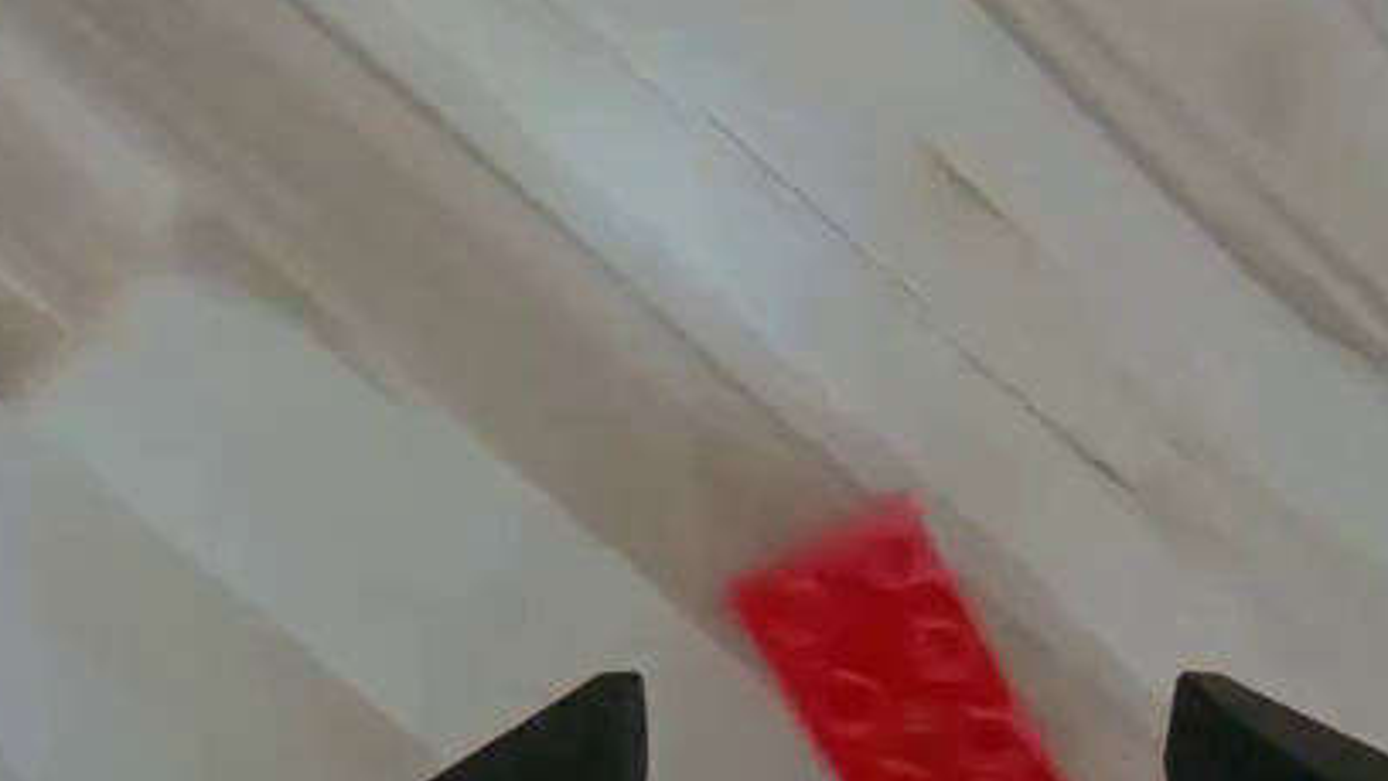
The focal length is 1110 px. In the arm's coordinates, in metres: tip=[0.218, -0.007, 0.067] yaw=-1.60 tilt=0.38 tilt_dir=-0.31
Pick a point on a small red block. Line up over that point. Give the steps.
Small red block: at (908, 758)
Where the gripper would land: (836, 662)
Gap right in the image: about 0.011 m
Gap up in the image: about -0.015 m
Image right, in the arm's axes = (cos(yaw), sin(yaw)) = (cos(-1.60), sin(-1.60)) = (-0.029, -1.000)
Image up, in the arm's axes = (-sin(yaw), cos(yaw)) = (1.000, -0.029)
Move = gap right * image right + gap up * image up = 0.011 * (-0.029, -1.000) + (-0.015) * (1.000, -0.029) = (-0.015, -0.011) m
New position = tip + move = (0.218, -0.007) + (-0.015, -0.011) = (0.203, -0.018) m
Length of the move = sqrt((-0.015)^2 + (-0.011)^2) = 0.019 m
Lined up before the move (within 0.02 m)? 0.019 < 0.02, so yes
